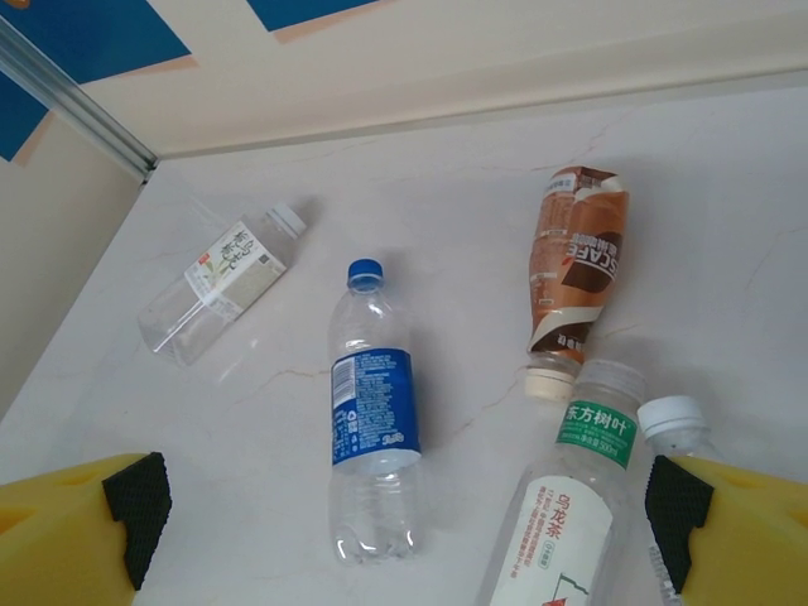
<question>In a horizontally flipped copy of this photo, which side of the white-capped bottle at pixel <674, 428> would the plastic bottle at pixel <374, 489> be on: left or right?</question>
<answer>Right</answer>
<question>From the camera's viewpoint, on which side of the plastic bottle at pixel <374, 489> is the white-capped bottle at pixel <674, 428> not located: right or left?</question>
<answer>Left</answer>
